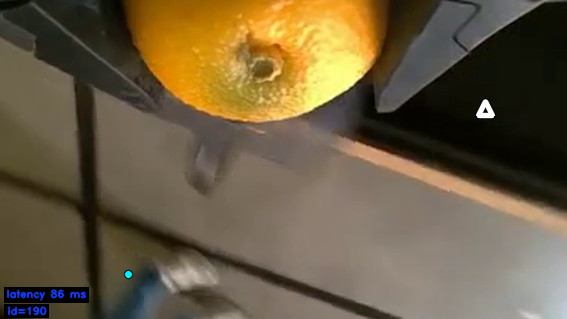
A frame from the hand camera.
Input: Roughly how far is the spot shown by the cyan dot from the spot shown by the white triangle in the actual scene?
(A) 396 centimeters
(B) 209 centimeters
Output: (B)
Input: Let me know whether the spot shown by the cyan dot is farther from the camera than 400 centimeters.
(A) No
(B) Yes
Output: (A)
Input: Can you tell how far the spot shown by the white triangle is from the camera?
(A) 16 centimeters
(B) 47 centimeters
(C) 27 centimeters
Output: (C)
